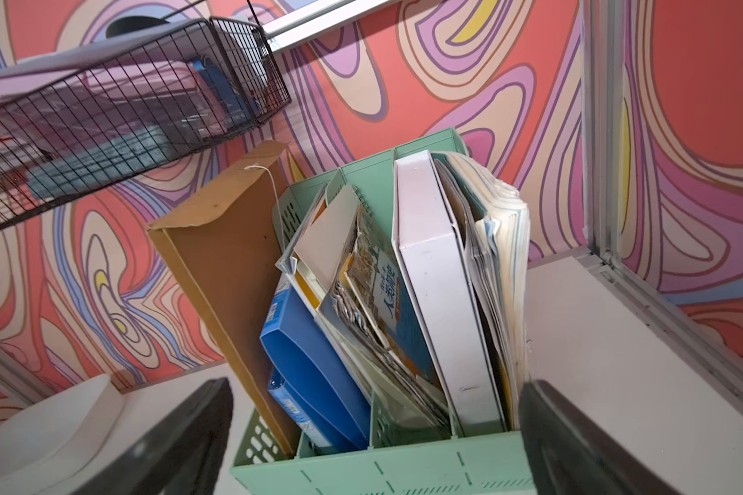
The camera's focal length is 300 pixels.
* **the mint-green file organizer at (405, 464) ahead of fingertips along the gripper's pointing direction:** 9.8 cm
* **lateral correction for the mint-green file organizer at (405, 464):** right
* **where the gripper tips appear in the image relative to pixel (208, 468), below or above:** above
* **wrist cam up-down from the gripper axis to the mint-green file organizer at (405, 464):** down by 22.8 cm
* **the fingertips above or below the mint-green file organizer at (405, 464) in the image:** above
